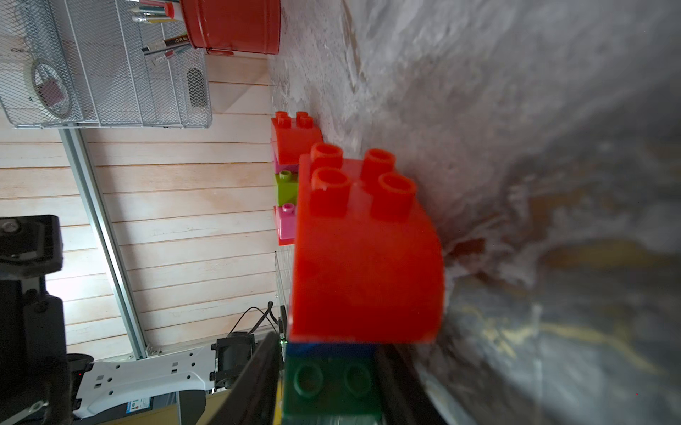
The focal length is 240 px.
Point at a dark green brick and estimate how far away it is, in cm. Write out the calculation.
Position in the image: (332, 383)
Edge pixels: (284, 387), (378, 389)
Size in the image = √((378 - 284)² + (389 - 387)²) = 94 px
True size ≈ 2.8 cm
Depth = focal length × true size / size in the image = 240 × 2.8 / 94 = 7.1 cm
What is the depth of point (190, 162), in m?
0.597
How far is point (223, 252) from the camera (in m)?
0.707
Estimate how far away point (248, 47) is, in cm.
34.2
